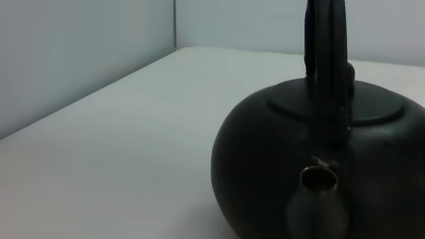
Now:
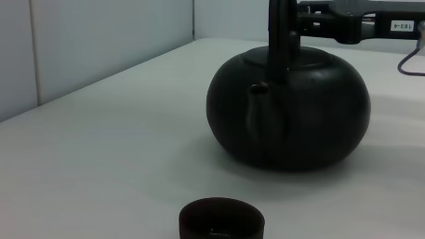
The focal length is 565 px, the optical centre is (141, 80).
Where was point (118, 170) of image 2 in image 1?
out of view
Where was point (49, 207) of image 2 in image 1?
out of view
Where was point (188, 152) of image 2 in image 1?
[184, 235]
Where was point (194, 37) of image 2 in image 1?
[176, 46]
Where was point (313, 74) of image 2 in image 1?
[384, 133]
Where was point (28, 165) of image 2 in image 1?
out of view
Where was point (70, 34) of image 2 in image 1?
[17, 53]
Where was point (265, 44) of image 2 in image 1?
[261, 54]
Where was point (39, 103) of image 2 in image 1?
out of view
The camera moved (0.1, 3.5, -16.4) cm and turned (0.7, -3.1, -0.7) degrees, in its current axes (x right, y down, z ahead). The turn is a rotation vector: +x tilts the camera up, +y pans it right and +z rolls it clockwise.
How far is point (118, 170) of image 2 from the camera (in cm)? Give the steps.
Match in image 1: out of view, so can't triangulate
Estimated depth ≈ 48.0 cm
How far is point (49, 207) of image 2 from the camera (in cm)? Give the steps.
Match in image 1: out of view, so can't triangulate
Estimated depth ≈ 42.3 cm
